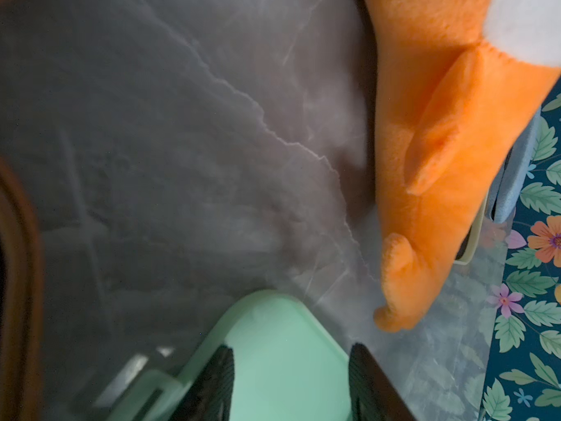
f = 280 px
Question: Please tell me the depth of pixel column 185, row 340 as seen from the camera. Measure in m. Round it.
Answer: Pixel column 185, row 340 sits about 0.09 metres away.

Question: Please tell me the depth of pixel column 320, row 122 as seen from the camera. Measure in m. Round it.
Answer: Pixel column 320, row 122 sits about 0.11 metres away.

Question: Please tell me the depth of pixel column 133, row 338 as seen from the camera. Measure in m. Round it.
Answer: Pixel column 133, row 338 sits about 0.08 metres away.

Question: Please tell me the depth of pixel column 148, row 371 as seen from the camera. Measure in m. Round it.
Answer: Pixel column 148, row 371 sits about 0.08 metres away.

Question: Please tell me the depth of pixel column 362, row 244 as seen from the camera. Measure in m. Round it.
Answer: Pixel column 362, row 244 sits about 0.15 metres away.

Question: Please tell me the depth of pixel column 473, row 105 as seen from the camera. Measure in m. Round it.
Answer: Pixel column 473, row 105 sits about 0.09 metres away.

